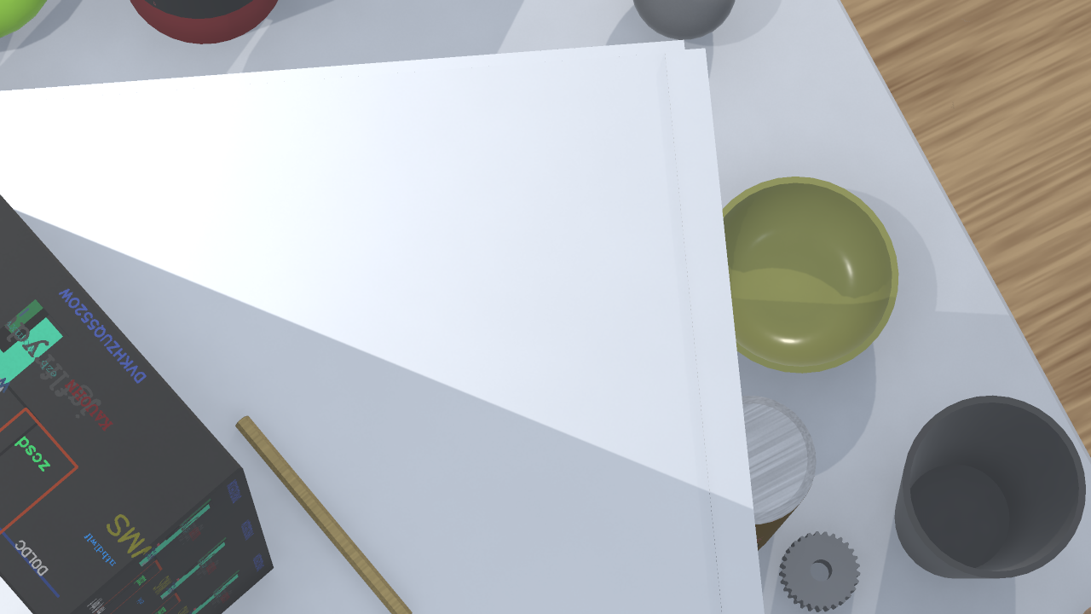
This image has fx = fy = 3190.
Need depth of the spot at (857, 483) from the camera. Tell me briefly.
Looks like 4.7 feet.
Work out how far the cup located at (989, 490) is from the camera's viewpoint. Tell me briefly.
It's about 4.7 feet away.
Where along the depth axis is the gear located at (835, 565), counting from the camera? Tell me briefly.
I'd say 4.6 feet.
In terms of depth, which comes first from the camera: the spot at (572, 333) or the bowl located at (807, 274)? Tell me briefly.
The spot at (572, 333) is nearer.
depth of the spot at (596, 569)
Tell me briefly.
Close to 3.3 feet.
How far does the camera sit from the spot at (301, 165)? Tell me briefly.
Close to 3.4 feet.
